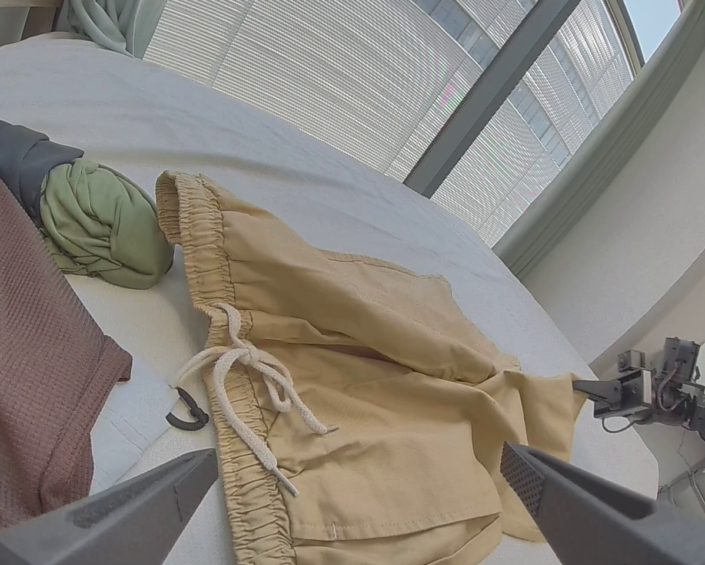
In three-dimensional space, how far apart are pixel (368,442) and pixel (381,432) (millimetres)?
=> 18 mm
Which has the larger depth value, pixel (275,162) or pixel (368,442)?
A. pixel (368,442)
B. pixel (275,162)
=> B
How far is pixel (603,124) from pixel (275,162)?
A. 1931 mm
B. 3832 mm
C. 7606 mm
D. 15096 mm
=> A
Estimate, in the real 3D scene, the distance from pixel (570,306) to pixel (408,369).
A. 1955 mm
B. 1186 mm
=> A
Depth estimate for pixel (176,554), please.
A. 11 mm
B. 23 mm
C. 48 mm
D. 100 mm
=> D
What's the camera depth reading for pixel (381,432)?
A. 701 mm
B. 459 mm
C. 300 mm
D. 196 mm
=> D
